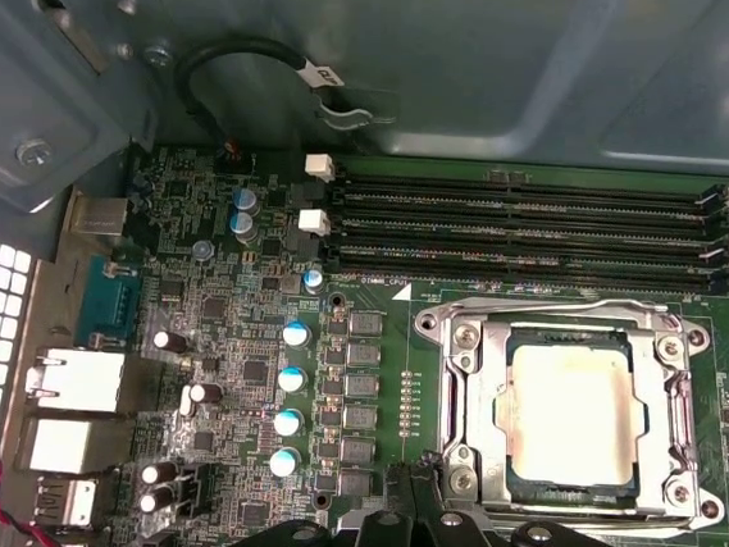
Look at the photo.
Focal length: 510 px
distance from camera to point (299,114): 17.4cm.
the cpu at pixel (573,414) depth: 16.1cm.
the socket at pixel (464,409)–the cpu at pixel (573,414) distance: 3.5cm.
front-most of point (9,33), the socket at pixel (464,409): Point (9,33).
